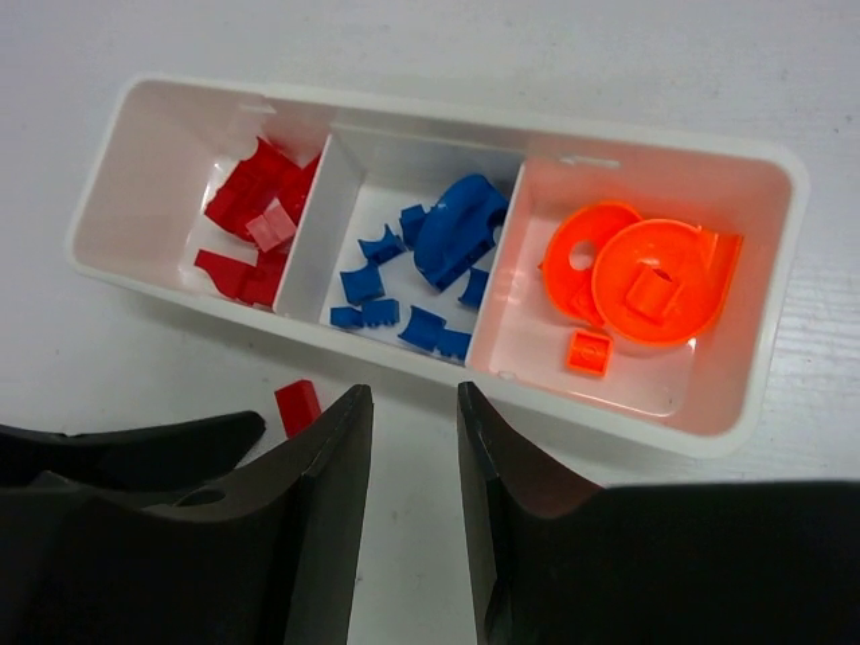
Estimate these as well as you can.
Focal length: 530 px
Can I get the width of the white tray @ (688, 399)? (Unit: centimeters)
=> 9.6 cm
